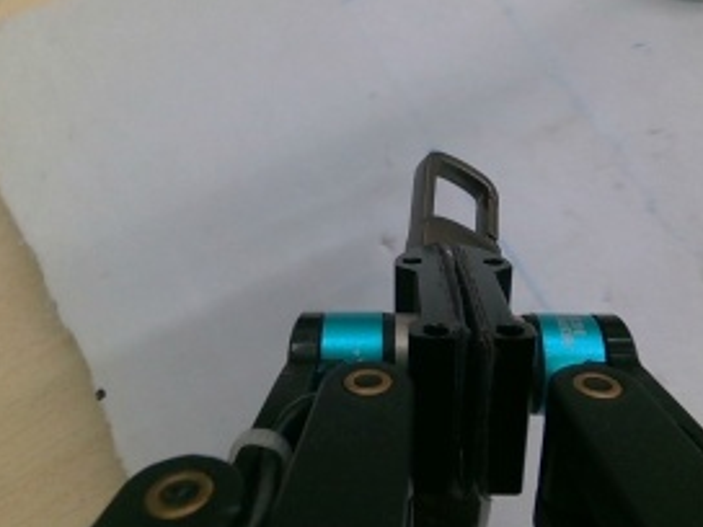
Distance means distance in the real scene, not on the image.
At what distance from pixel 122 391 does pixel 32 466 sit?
0.044 m

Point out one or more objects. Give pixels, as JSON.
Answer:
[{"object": "thin dark metal clasp", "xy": [453, 202]}]

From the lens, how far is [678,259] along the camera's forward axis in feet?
0.594

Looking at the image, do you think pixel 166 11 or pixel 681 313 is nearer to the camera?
pixel 681 313

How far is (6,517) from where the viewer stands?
0.591 ft

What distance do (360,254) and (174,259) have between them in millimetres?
59

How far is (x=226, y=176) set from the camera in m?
0.188

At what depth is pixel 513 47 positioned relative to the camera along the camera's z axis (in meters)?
0.201

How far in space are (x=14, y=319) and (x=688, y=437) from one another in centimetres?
20.2

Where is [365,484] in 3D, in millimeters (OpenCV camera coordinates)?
(2, 22, 56)

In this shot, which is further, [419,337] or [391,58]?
[391,58]

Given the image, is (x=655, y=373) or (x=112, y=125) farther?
(x=112, y=125)

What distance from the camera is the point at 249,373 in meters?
0.172

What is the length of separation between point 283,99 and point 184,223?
5.4 cm

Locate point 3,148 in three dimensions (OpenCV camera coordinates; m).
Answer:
(-0.113, -0.038, 0.191)

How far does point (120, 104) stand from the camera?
19.5cm

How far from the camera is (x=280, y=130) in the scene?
193mm

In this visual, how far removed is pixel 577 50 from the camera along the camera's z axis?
0.661 feet
